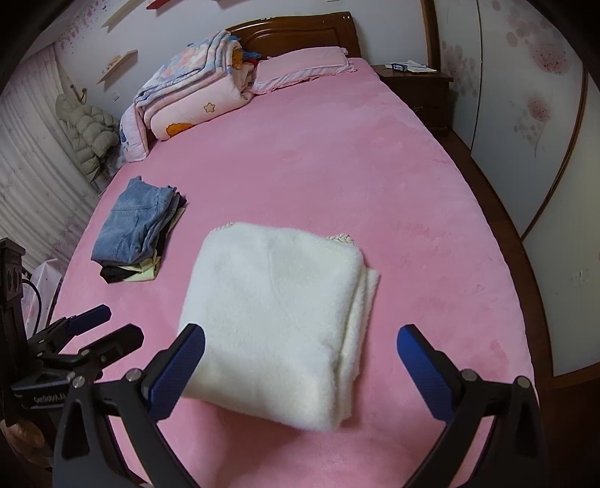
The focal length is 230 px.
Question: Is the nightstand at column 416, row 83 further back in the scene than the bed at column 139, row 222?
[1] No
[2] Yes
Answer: [2] Yes

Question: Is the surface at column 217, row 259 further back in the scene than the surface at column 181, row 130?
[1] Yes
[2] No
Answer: [2] No

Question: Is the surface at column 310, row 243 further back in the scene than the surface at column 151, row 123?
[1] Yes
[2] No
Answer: [2] No

